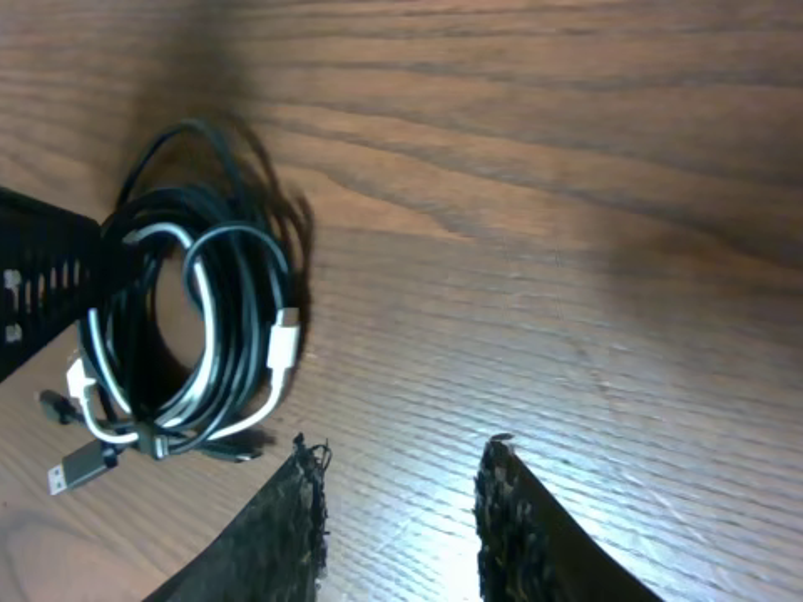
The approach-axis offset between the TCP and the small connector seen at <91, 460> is 0.137 metres.
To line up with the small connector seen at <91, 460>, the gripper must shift left.
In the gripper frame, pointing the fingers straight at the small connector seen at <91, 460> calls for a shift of 0.149 metres to the left and 0.113 metres down.
